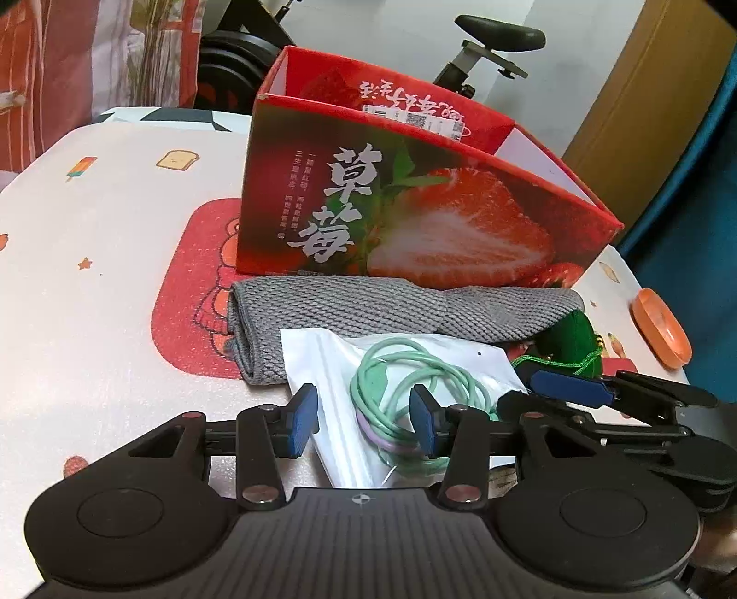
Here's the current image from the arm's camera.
is the green leaf-shaped fabric charm at column 578, row 341 further away than 20 in from cam
no

Looking at this photo, what's the depth of the open red strawberry box at column 415, row 208, in inches? Leave out the unit.
8

Say how far the green leaf-shaped fabric charm at column 578, row 341 is from the white cartoon-print cover at column 115, row 208. Report lengths in inches. Leave out the unit.
16

i need the depth for the surface at column 262, row 43
Report lengths in inches. Leave out the unit.
25

Is the surface at column 374, row 323 nearer to the point the photo was taken from than the surface at column 283, row 380?
no

What's the camera depth reading for the folded grey knitted cloth at column 369, row 309, in inches? Leave out the unit.
8

What's the camera's distance to the white cartoon-print cover at column 115, row 208, in inches? Leave out the unit.
9

